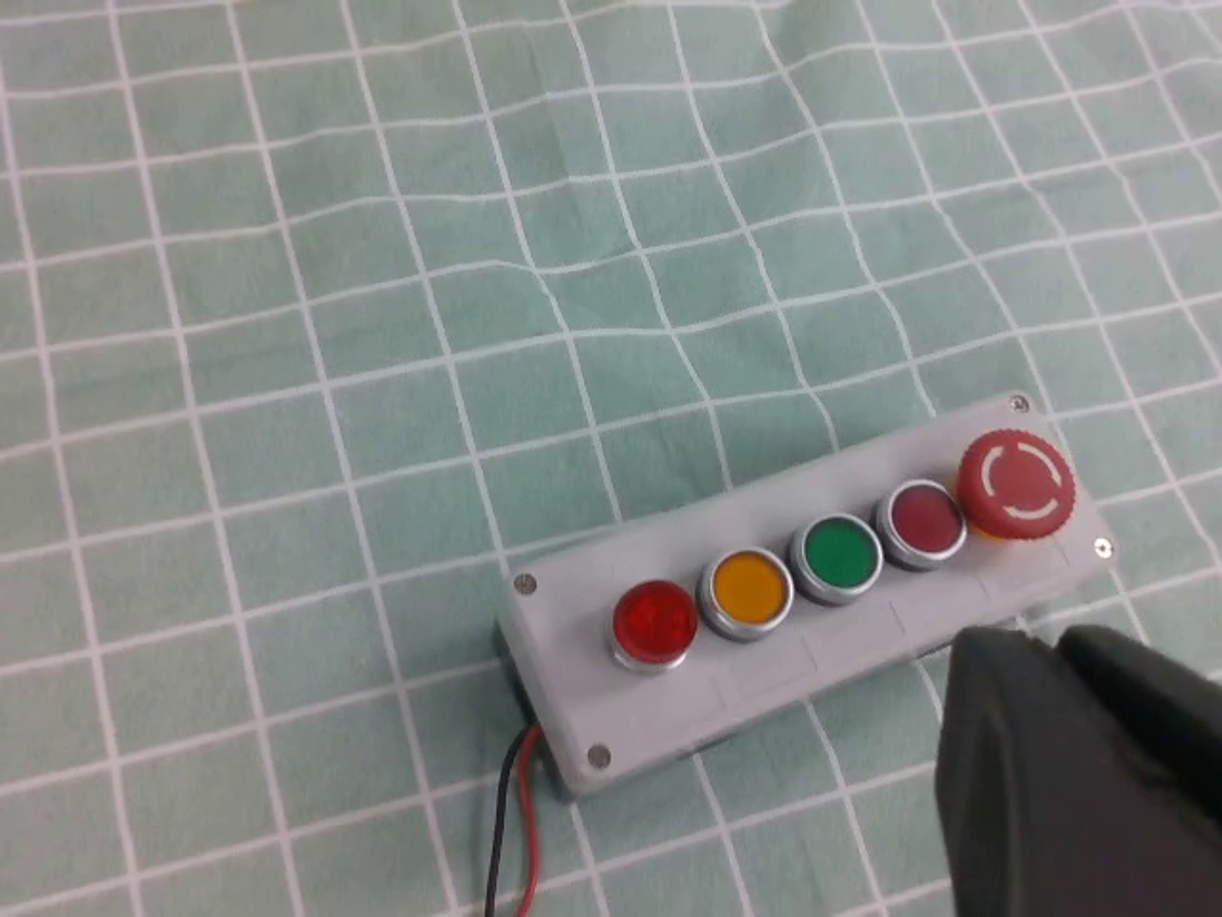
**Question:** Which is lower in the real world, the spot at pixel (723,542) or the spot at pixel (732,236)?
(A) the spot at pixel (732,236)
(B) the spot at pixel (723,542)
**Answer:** A

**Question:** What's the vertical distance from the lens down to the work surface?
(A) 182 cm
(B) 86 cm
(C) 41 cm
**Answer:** C

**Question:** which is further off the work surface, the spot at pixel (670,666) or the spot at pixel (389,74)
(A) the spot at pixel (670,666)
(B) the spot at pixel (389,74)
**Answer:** A

